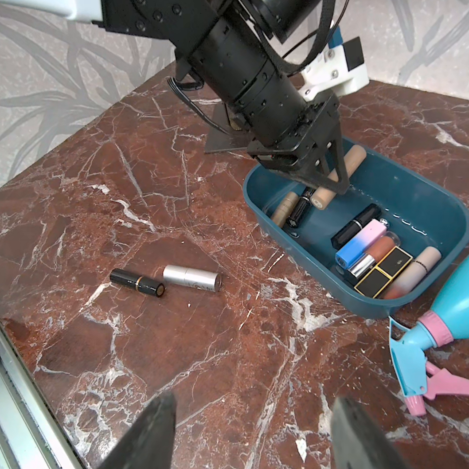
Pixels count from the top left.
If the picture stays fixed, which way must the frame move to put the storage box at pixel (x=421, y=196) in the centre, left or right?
right

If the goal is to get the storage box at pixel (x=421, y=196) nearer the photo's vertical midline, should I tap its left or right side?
right

